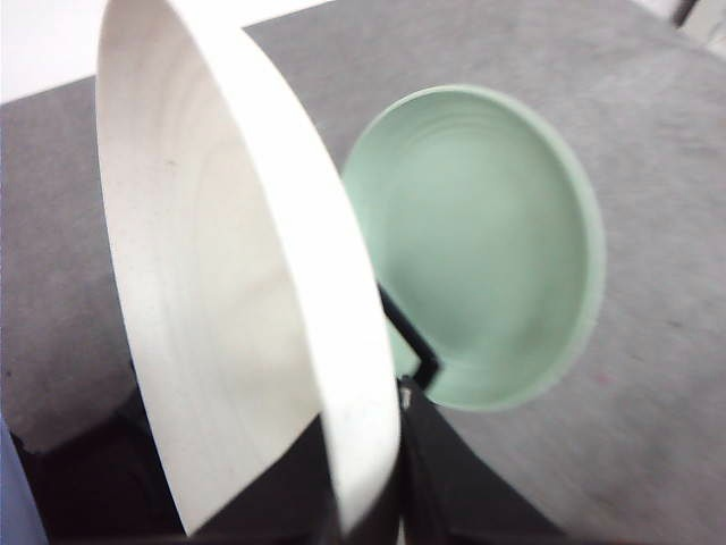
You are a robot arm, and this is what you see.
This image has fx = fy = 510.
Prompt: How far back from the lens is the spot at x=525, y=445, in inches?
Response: Around 14.5 inches

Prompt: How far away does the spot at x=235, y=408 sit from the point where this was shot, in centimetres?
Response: Around 20.8 centimetres

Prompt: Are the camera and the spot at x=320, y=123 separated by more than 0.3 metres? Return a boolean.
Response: True

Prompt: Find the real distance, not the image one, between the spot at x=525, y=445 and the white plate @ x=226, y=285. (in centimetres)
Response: Around 26.7 centimetres

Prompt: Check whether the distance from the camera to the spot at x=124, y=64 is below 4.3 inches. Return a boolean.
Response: False

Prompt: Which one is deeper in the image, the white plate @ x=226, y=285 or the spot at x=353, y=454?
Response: The white plate @ x=226, y=285

